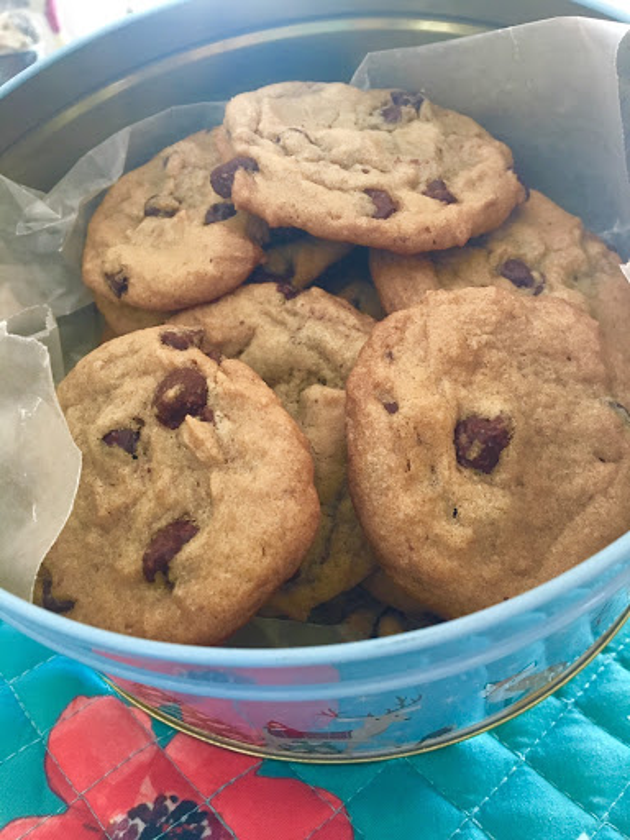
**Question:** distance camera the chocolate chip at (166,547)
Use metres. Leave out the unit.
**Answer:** 0.237

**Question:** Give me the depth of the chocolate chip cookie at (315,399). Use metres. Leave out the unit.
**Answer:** 0.262

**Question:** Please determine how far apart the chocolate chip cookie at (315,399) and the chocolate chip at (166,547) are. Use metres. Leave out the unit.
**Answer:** 0.050

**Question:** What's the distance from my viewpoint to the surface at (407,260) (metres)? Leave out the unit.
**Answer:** 0.282

